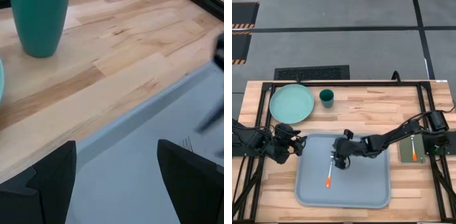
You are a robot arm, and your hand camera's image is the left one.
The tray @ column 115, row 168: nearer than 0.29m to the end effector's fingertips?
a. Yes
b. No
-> a
